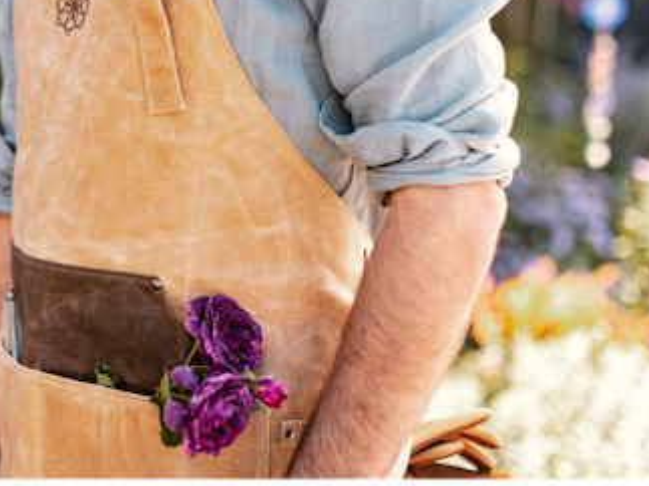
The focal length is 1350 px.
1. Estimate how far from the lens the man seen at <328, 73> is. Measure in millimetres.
1286 millimetres.
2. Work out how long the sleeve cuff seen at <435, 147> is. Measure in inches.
6.2 inches.
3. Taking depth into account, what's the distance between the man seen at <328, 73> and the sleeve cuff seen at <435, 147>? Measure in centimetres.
13.3 centimetres.
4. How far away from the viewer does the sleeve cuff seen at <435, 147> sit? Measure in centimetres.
121.5 centimetres.
